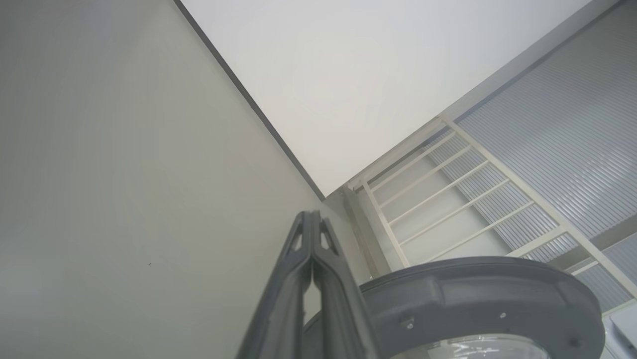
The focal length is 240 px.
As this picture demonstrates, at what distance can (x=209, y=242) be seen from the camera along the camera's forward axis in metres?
0.733

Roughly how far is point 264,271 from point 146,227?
1.250 ft

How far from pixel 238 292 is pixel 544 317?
671 mm

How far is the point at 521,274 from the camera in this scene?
23.1cm

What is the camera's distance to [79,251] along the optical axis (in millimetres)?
463

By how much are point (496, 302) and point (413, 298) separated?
7.9cm

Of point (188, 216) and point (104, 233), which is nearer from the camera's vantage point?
point (104, 233)

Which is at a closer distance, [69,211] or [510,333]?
[510,333]

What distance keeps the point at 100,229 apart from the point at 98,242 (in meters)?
0.032

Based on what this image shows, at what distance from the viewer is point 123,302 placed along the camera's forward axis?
1.533ft

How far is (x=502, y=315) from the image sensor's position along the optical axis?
9.28 inches

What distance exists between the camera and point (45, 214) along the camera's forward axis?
0.454 meters

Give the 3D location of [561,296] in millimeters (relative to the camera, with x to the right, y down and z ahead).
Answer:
(237, 119, 225)

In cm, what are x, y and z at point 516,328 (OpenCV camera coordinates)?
(20.6, 16.0, 24.2)

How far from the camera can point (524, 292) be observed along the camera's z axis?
227 millimetres

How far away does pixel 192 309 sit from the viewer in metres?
0.564

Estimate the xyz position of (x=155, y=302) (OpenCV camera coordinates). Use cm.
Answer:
(-34.7, 27.6, 51.3)

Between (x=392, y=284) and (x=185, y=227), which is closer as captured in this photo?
(x=392, y=284)

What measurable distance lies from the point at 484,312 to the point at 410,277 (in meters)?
0.078

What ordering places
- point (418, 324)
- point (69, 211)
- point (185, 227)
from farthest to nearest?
point (185, 227), point (69, 211), point (418, 324)

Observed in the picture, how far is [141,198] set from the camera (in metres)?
0.650

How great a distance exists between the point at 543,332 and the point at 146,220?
0.778 m

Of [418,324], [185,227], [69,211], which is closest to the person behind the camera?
[418,324]
